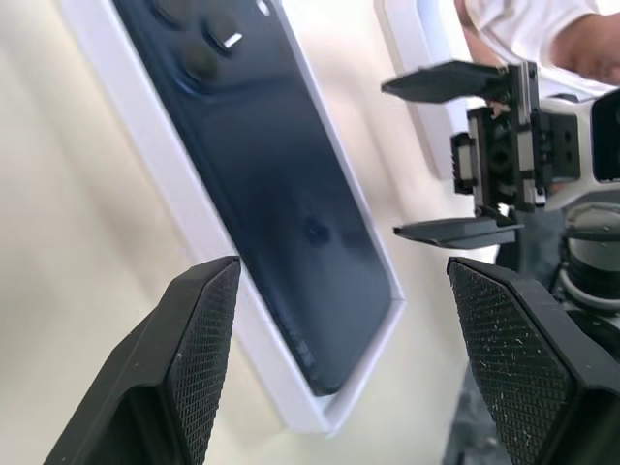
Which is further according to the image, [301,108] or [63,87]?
[301,108]

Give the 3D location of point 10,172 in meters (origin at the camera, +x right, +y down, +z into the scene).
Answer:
(-0.080, -0.017, 0.101)

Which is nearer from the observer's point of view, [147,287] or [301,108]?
[147,287]

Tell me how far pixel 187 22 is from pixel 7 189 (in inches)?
3.13

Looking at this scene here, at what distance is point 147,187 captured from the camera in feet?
0.427

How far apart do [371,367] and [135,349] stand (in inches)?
5.37

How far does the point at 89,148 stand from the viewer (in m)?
0.118

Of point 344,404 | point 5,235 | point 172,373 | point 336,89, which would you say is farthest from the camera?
point 336,89

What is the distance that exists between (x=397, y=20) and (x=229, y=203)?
29.9 cm

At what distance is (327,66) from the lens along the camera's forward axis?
0.249 metres

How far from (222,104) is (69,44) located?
5.0cm

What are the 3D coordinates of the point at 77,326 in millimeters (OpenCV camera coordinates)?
(-65, 26, 105)

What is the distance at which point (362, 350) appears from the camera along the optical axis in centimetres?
18.4

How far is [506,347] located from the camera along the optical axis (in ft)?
0.245

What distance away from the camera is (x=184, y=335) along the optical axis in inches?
2.59

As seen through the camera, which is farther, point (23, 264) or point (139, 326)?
point (23, 264)

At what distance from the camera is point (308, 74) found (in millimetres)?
205

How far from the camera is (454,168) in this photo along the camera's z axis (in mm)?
228

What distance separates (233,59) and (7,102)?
78 mm

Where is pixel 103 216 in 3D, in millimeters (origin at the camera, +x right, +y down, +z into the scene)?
(-64, -6, 117)

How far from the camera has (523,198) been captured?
19.6 cm

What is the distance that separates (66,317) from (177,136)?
0.205ft

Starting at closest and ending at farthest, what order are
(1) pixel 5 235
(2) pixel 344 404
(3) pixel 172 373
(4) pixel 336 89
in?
1. (3) pixel 172 373
2. (1) pixel 5 235
3. (2) pixel 344 404
4. (4) pixel 336 89
